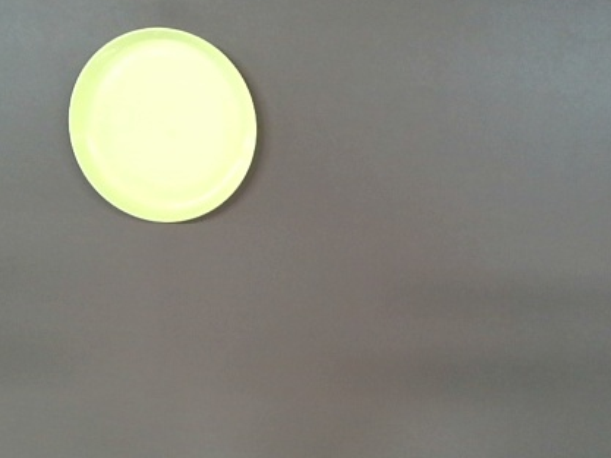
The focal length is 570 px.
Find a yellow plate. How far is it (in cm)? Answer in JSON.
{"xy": [164, 126], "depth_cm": 57.3}
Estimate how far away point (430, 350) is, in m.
0.635
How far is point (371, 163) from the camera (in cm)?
58.1
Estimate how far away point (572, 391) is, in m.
0.646
